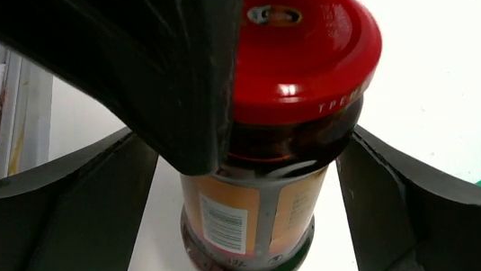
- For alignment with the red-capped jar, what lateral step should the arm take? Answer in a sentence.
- Laterally, the red-capped jar lies away from the gripper tips by 1.8 centimeters to the right.
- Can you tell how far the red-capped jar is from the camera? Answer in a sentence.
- Seen from the camera, the red-capped jar lies at a depth of 8.7 centimeters.
